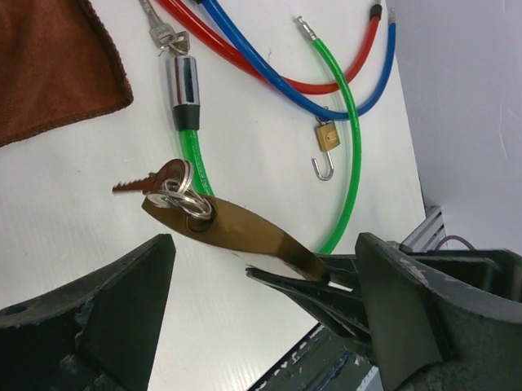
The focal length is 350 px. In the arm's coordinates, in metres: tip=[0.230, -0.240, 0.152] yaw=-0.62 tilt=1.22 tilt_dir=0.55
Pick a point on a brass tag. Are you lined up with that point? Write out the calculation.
Brass tag: pixel (245, 232)
Where the gripper would land if lowered vertically: (118, 246)
Offset right in the image ~ -0.010 m (measured parallel to the ground, though from here the point appears right of the landing spot)
Offset up in the image ~ 0.003 m
Image right, in the arm's axes = (cos(yaw), sin(yaw)) = (cos(-0.62), sin(-0.62)) = (0.814, -0.581)
Image up, in the arm's axes = (-sin(yaw), cos(yaw)) = (0.581, 0.814)
Move = offset right * image right + offset up * image up = -0.010 * (0.814, -0.581) + 0.003 * (0.581, 0.814) = (-0.006, 0.008) m
Goal = tip + move = (0.230, -0.240) + (-0.006, 0.008) = (0.224, -0.232) m
Distance to move = sqrt((-0.006)**2 + 0.008**2) = 0.010 m
Lined up (within 0.02 m)? 0.010 < 0.02, so yes
